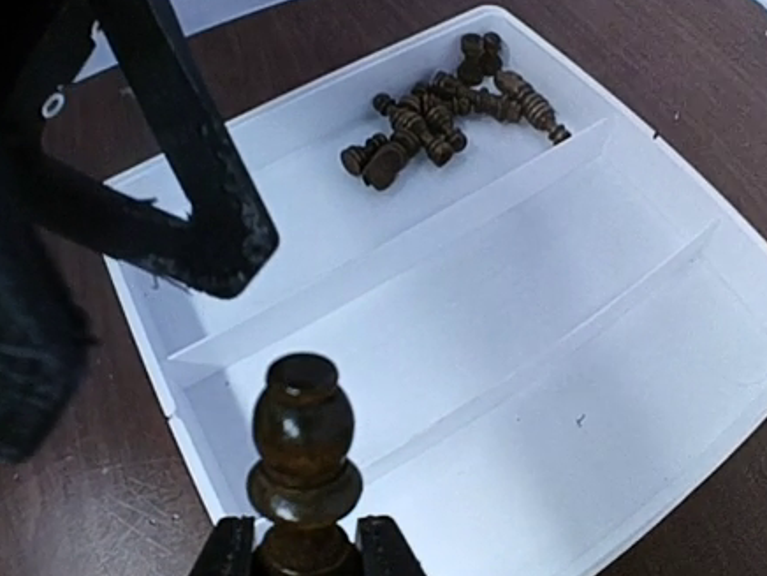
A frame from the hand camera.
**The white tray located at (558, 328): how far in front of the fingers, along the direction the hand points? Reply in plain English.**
Looking down the gripper's axis, the fingertips are behind the white tray located at (558, 328) by 15.4 cm.

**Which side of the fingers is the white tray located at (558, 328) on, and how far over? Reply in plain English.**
Lining my fingers up with the white tray located at (558, 328) takes a sideways move of 12.0 cm to the right.

